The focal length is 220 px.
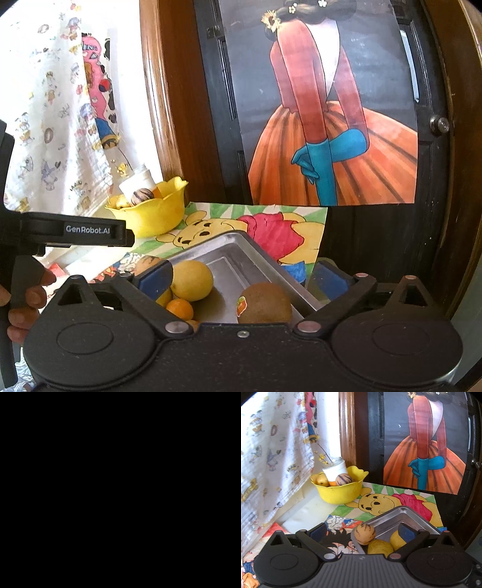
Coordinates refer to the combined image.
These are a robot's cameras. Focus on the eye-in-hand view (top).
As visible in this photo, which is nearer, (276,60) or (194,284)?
(194,284)

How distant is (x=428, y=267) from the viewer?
66.7 centimetres

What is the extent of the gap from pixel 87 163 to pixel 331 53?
2.485 feet

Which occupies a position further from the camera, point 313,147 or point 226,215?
point 313,147

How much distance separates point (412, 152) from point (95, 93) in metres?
0.967

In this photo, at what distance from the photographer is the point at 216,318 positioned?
0.246 m

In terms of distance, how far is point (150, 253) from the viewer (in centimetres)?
43.0

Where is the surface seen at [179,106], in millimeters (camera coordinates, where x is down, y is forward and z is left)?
(-301, 600, 189)

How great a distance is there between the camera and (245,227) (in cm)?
48.1

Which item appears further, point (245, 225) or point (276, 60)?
point (276, 60)

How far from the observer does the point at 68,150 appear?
0.399 metres

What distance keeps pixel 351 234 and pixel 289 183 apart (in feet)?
0.974

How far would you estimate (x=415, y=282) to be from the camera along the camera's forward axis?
0.070m

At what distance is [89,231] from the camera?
0.456ft

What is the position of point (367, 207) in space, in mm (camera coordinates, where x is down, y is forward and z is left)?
(-3, 688, -427)

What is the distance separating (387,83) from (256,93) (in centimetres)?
43.2

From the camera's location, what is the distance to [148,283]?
0.330 feet
